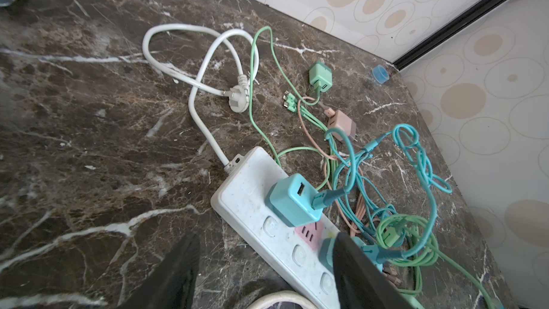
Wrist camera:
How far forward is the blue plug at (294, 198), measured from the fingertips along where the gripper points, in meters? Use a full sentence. Only counting the approach direction, the blue plug at (294, 198) is forward of the fingertip plane by 0.072m.
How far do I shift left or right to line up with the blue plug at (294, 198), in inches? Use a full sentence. In the left-right direction, the blue plug at (294, 198) is displaced from the claw by 1.1in right.
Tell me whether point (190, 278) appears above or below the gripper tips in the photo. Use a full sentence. In the photo, point (190, 278) is below the gripper tips.
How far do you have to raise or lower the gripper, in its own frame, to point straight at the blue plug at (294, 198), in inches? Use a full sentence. The gripper's vertical error to the blue plug at (294, 198), expressed in its own frame, is 1.7in down.
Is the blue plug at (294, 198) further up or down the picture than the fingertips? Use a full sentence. In the picture, the blue plug at (294, 198) appears further up.
